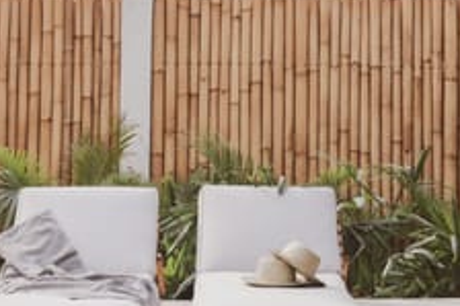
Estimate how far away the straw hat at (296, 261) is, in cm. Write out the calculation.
Edges: (286, 244), (317, 282)
Real span: about 24.9 cm
Apparent span = sqrt((317 - 286)^2 + (282 - 244)^2) = 49 px
Focal length: about 1190 px
Distance from the camera = focal length * real span / apparent span = 1190 * 24.9 / 49 = 604.7 cm
